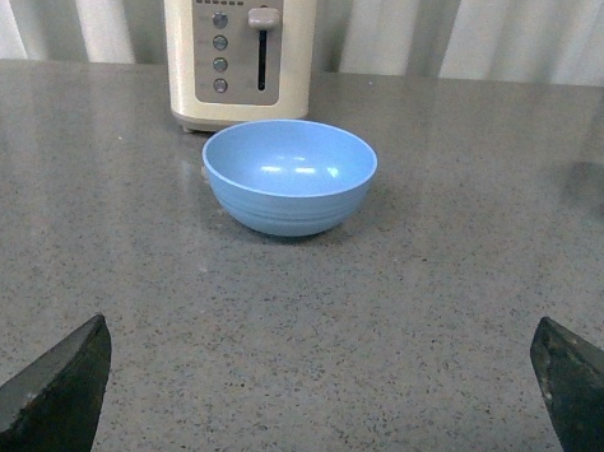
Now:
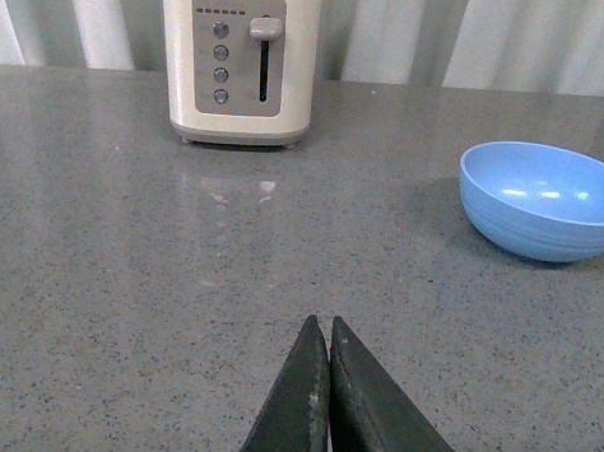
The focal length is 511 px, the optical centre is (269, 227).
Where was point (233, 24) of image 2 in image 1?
[232, 15]
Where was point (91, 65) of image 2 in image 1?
[92, 59]
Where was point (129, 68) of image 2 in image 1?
[130, 61]
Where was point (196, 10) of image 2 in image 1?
[196, 1]
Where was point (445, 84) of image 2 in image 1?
[441, 75]
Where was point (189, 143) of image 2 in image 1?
[190, 132]
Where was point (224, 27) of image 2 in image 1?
[223, 17]
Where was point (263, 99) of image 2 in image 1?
[261, 88]
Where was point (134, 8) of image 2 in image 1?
[134, 2]
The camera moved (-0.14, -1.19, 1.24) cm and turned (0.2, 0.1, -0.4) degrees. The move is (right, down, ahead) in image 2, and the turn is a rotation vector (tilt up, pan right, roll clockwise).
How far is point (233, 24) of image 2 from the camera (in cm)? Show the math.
Match in image 1: (232, 15)
Lens distortion: small
Corrected for the turn = (232, 15) rotated by (-0.2, -0.1, 0.4) degrees = (233, 17)
Parallax in y = 17 − 24 = -7 px, too small to triangulate
Depth ≈ 44.7 cm
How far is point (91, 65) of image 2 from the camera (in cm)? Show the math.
Match in image 1: (92, 59)
Lens distortion: small
Corrected for the turn = (92, 59) rotated by (-0.2, -0.1, 0.4) degrees = (92, 60)
Parallax in y = 60 − 65 = -5 px, too small to triangulate
Depth ≈ 77.3 cm
